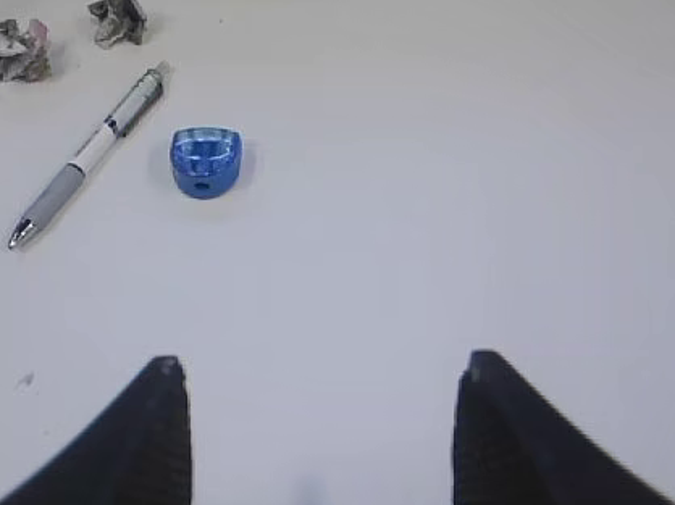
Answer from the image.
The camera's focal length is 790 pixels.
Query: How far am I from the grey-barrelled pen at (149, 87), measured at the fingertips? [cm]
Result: about 37.2 cm
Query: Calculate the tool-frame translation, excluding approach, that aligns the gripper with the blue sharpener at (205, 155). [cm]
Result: 5.5 cm to the left, 7.6 cm down
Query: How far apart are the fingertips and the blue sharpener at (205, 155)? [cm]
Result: about 31.4 cm
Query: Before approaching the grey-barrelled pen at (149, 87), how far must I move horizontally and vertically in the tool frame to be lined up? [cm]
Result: 9.2 cm to the left, 5.4 cm down
